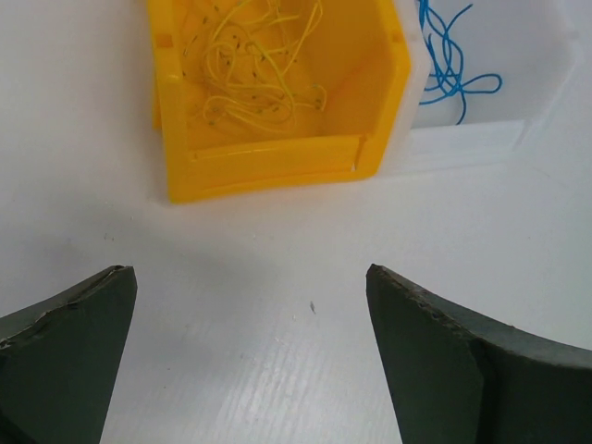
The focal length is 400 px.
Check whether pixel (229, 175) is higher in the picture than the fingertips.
Yes.

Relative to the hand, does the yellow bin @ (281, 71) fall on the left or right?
Right, no doubt.

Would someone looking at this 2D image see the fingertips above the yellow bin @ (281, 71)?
No.

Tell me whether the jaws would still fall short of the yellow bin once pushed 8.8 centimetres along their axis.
yes

